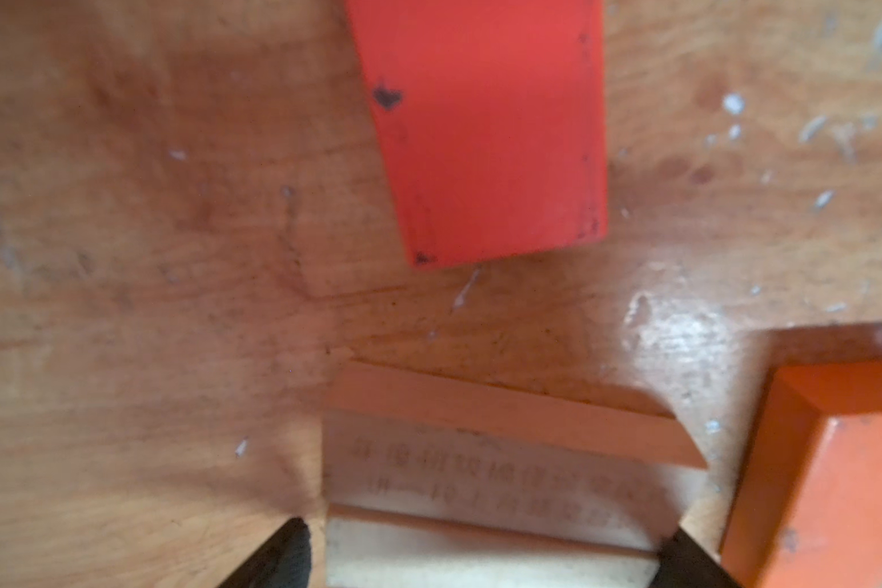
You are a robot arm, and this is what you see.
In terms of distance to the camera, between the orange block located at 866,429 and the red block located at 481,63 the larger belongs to the orange block.
